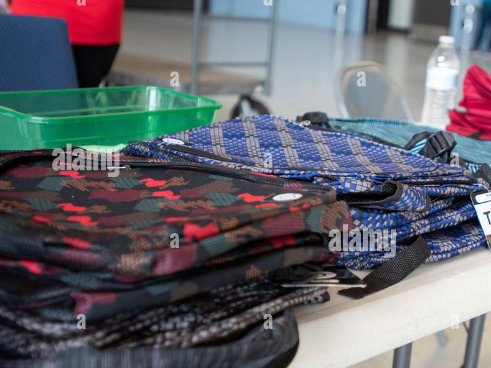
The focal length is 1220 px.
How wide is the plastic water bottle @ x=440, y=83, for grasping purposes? Approx. 0.06 meters
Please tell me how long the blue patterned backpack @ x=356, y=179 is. Approx. 0.46 meters
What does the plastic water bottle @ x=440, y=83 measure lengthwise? Approx. 0.18 meters
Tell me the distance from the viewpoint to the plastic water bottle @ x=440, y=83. Approx. 2.25 meters
